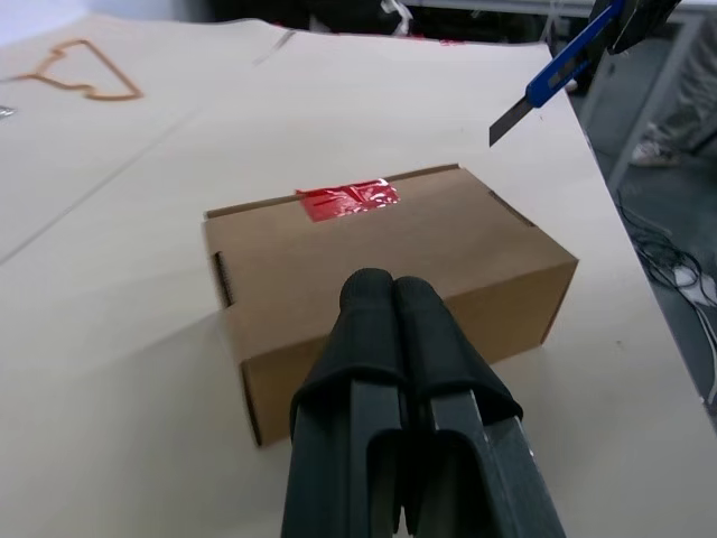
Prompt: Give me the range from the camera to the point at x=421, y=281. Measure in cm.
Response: 9.1

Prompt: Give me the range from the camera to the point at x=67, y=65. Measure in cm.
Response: 55.8

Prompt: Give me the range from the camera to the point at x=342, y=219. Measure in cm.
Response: 21.4

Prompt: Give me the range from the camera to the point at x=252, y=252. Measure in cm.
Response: 19.2

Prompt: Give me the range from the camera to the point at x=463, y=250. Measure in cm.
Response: 19.6

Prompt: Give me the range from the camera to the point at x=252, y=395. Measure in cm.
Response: 15.7

